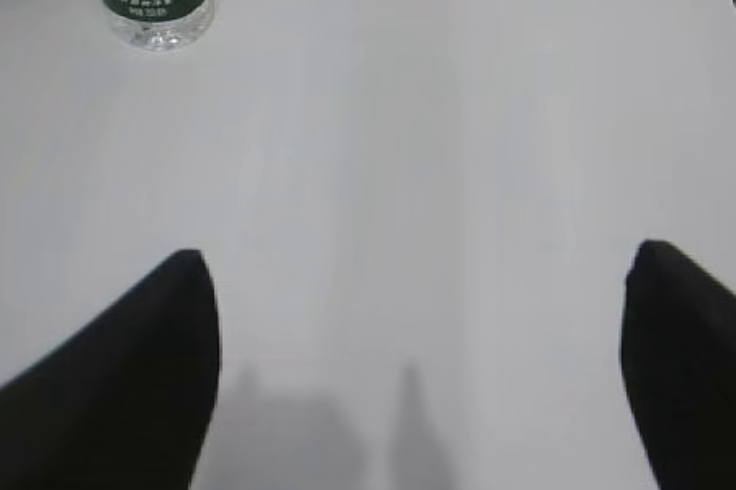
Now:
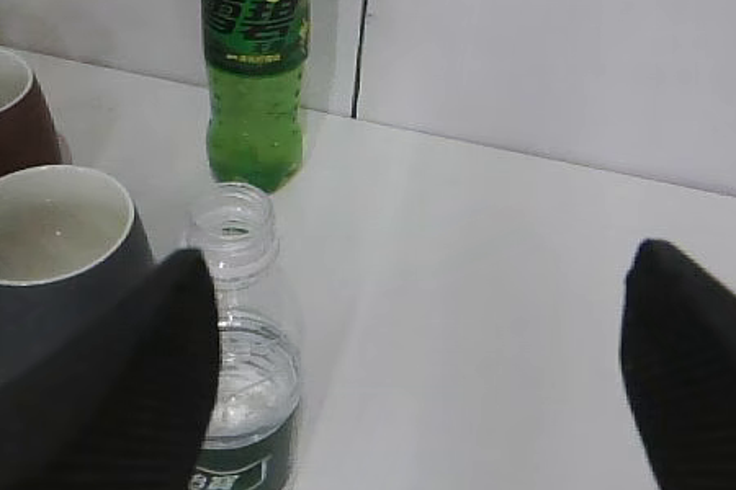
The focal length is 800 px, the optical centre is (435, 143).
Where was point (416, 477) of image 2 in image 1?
[310, 9]
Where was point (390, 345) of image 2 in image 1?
out of view
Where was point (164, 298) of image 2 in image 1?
on the gripper
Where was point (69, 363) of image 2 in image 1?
on the gripper
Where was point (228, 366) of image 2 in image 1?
out of view
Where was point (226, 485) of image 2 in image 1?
out of view
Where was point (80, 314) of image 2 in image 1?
out of view
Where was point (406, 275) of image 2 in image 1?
out of view
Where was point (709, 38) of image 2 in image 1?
out of view
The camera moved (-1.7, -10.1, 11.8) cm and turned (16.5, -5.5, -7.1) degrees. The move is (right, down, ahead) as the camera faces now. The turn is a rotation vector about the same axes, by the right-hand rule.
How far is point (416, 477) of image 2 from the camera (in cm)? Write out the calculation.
Match in image 1: (310, 9)
Lens distortion: small
Without the rotation = (310, 9) rotated by (-16.5, 5.5, 7.1) degrees = (392, 231)
Shift in y = 231 - 477 = -246 px
Pixels from centre = 231 - 143 = 88 px
Depth = (focal length * move down - pixels from centre * move ahead) / shift = (800 * (-10.1) - 88 * 11.8) / (-246) = (-8080 - 1038.4) / (-246) = -9118.4 / (-246) = 37.1 cm
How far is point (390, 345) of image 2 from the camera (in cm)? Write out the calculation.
Match in image 1: out of view, so can't triangulate
Depth by eye: about 43.4 cm
